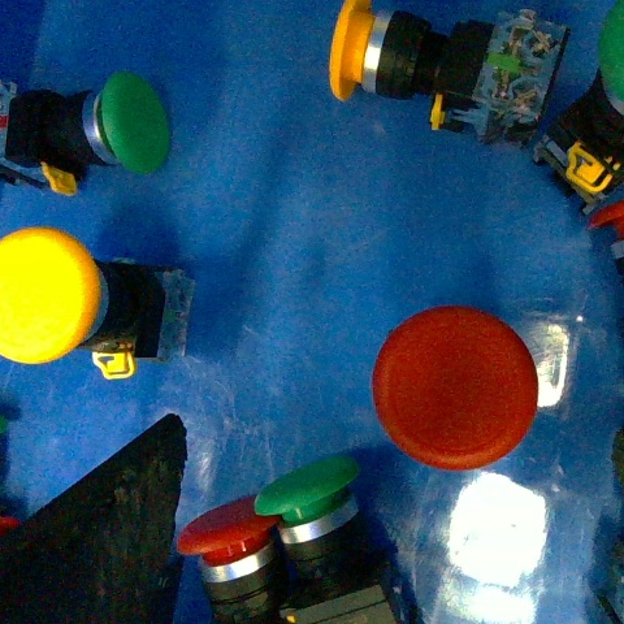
A mislabeled point sits on the yellow button located at column 33, row 294 although it was supposed to mark the red button located at column 455, row 386. Is the mistake an offset to the right or left?
(1) right
(2) left
(2)
Measuring horizontal pixel position from the image's left edge, is the red button located at column 455, row 386 nearer to that edge than the yellow button located at column 33, row 294?
(1) yes
(2) no
(2)
